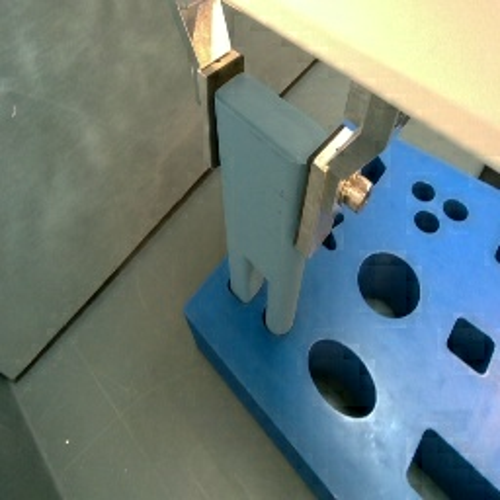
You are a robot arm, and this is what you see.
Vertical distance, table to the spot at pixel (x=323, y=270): 4.9 cm.
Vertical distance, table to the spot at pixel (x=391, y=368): 5.0 cm.
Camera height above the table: 25.0 cm.
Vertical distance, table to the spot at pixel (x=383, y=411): 5.0 cm.
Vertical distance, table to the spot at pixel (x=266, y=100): 17.8 cm.
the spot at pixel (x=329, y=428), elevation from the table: 4.9 cm.
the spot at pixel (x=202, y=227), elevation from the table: 0.0 cm.
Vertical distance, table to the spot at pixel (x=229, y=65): 18.4 cm.
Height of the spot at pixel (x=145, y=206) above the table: 2.2 cm.
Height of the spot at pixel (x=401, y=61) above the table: 21.4 cm.
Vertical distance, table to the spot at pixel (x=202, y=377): 0.0 cm.
